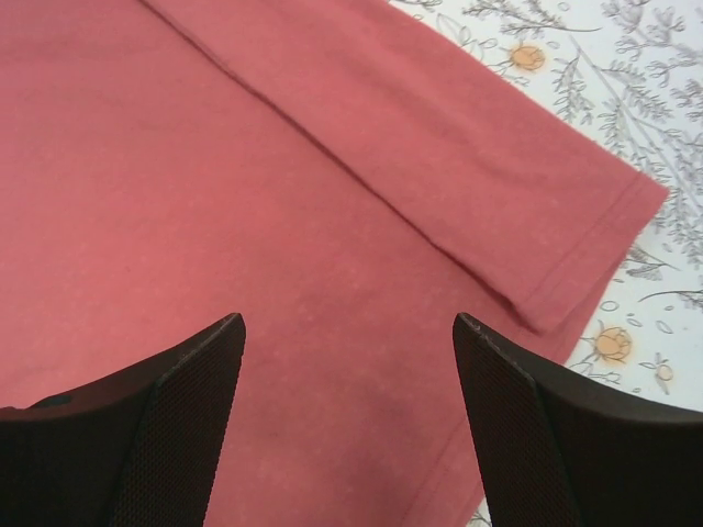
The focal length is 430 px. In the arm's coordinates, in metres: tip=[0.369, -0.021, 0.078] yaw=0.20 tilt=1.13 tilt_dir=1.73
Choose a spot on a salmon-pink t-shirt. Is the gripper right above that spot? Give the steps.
Salmon-pink t-shirt: at (309, 167)
Where the gripper would land: (338, 341)
Offset right in the picture ≈ -0.017 m
Offset up in the picture ≈ 0.092 m
Picture right, in the arm's axes = (cos(yaw), sin(yaw)) = (cos(0.20), sin(0.20)) = (0.980, 0.199)
Picture up, in the arm's axes = (-sin(yaw), cos(yaw)) = (-0.199, 0.980)
Move = offset right × picture right + offset up × picture up = -0.017 × (0.980, 0.199) + 0.092 × (-0.199, 0.980) = (-0.035, 0.087) m
New position = tip + move = (0.369, -0.021) + (-0.035, 0.087) = (0.334, 0.066) m
Distance to move = √((-0.035)² + 0.087²) = 0.094 m
Lined up (within 0.02 m)? 0.094 ≥ 0.02, so no
